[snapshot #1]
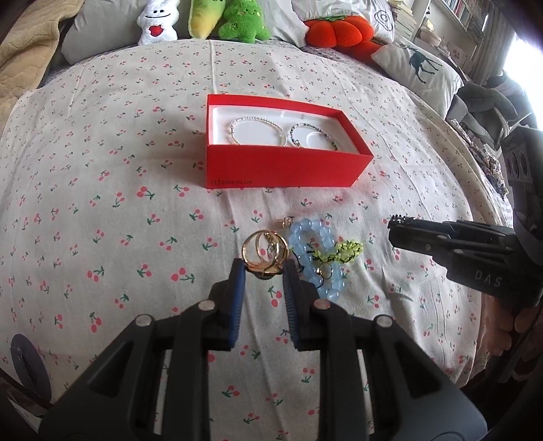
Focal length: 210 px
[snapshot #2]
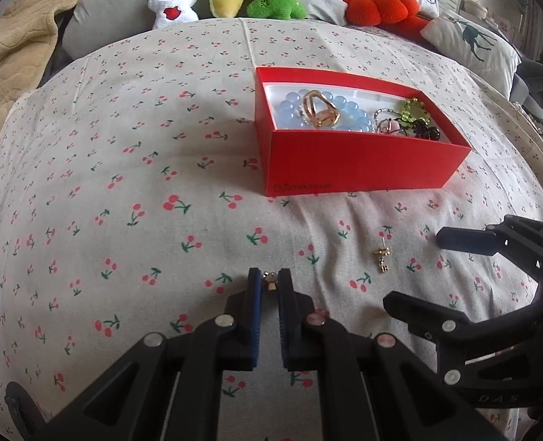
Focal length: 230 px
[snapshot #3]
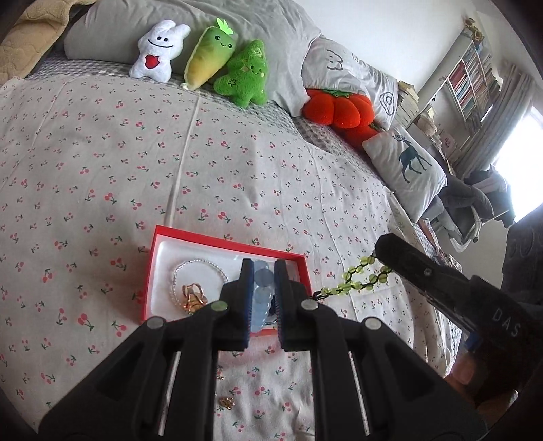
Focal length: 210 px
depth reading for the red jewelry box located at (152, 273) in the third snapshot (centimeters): 16.0
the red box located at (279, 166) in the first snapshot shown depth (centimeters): 19.1
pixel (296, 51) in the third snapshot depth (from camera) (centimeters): 57.3
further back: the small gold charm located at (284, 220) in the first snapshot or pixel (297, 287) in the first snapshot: small gold charm located at (284, 220) in the first snapshot
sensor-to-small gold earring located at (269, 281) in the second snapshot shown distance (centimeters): 12.0
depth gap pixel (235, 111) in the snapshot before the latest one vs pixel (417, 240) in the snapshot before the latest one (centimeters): 5.3
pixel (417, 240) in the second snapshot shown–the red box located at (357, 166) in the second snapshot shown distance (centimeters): 7.1
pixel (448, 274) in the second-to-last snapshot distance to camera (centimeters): 13.1
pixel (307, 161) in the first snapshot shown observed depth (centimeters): 19.1
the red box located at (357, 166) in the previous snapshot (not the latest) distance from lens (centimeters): 14.2
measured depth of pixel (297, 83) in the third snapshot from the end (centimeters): 35.3
